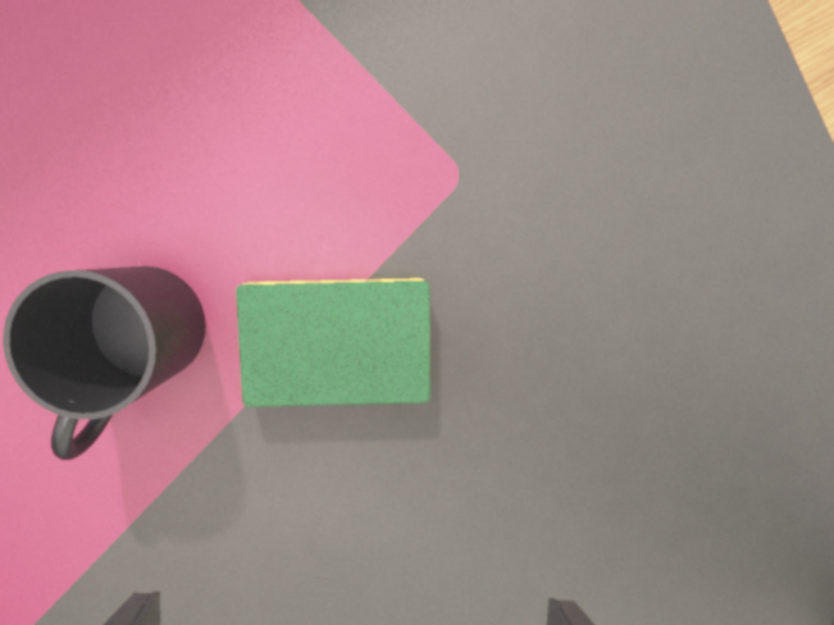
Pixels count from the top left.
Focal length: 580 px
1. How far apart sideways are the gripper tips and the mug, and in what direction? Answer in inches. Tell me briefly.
Probably 6.2 in to the left.
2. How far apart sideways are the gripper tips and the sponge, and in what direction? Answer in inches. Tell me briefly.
Probably 0.5 in to the left.
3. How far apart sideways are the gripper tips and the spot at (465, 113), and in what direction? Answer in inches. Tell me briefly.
Probably 2.4 in to the right.
